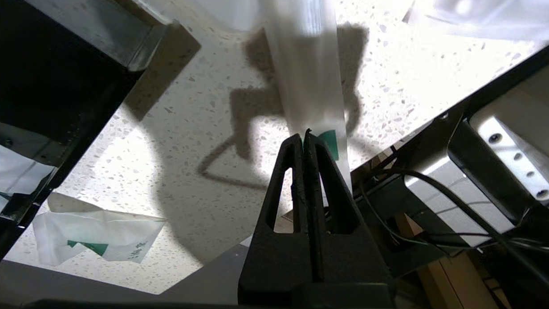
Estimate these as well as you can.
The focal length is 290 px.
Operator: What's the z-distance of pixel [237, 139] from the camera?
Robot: approx. 200 millimetres
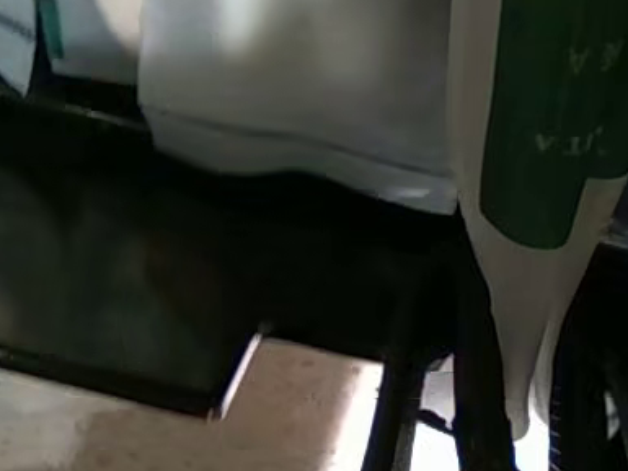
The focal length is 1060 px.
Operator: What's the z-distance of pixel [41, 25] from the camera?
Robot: approx. 141 millimetres
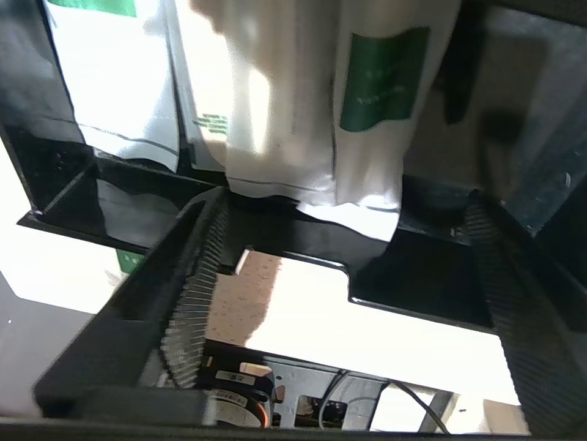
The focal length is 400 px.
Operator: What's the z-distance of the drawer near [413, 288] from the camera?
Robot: approx. 154 millimetres
